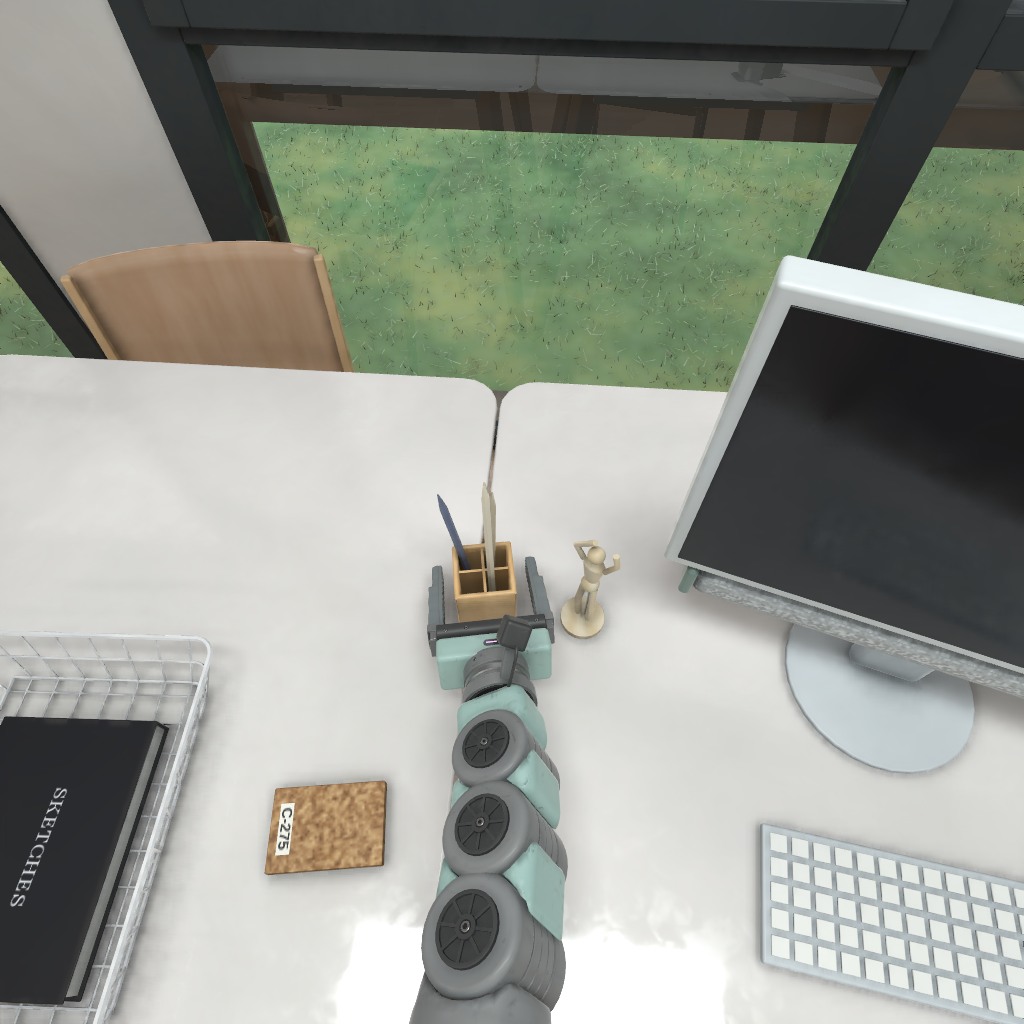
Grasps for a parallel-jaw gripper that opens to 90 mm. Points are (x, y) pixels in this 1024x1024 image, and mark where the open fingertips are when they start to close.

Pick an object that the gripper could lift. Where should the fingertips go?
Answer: [[323, 881], [332, 779]]

